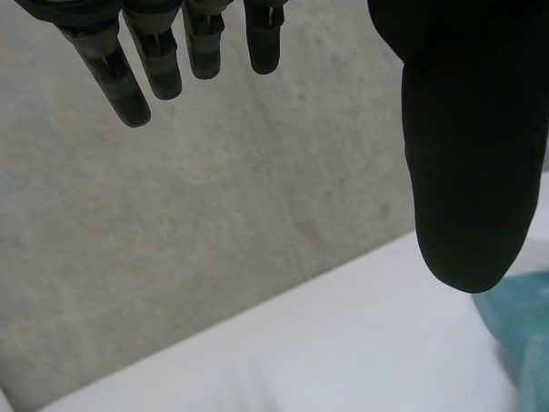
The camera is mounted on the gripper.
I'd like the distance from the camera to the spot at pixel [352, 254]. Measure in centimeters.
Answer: 76.2 centimeters.
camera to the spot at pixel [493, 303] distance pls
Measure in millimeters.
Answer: 454 millimeters.
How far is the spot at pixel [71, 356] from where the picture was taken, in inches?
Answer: 24.7 inches.
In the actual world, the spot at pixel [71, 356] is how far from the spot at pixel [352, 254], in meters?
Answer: 0.568 meters.
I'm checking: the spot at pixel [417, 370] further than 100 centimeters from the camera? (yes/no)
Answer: No.
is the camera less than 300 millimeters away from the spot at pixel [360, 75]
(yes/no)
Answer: No.
